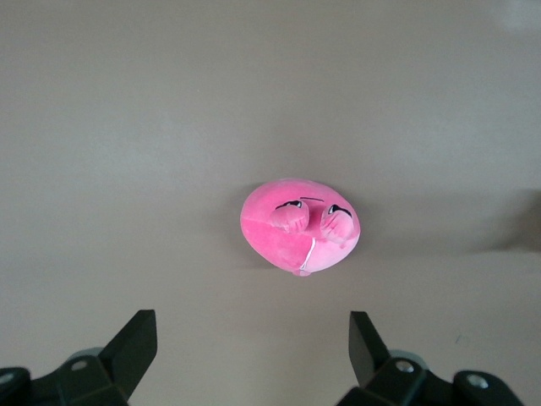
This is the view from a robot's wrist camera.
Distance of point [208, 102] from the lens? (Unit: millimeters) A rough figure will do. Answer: 582
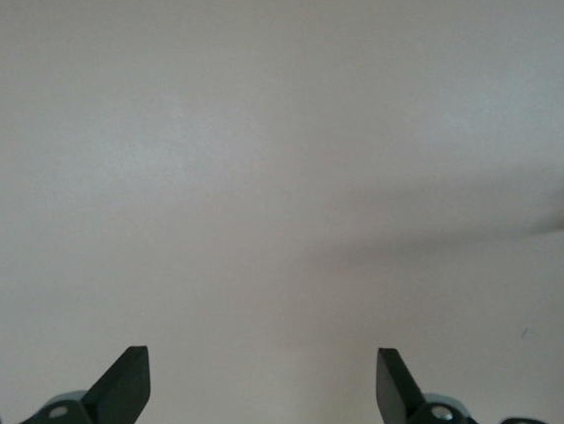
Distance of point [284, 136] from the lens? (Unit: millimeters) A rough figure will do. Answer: 612
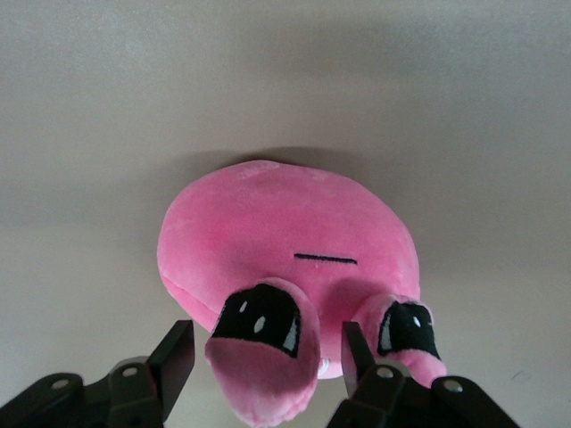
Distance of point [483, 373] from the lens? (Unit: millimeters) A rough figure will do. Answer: 449
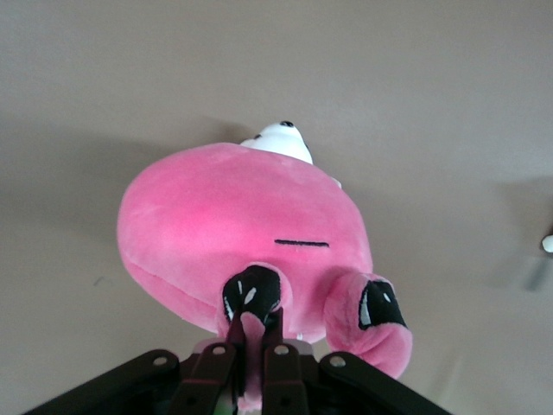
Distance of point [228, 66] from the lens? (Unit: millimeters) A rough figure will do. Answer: 487
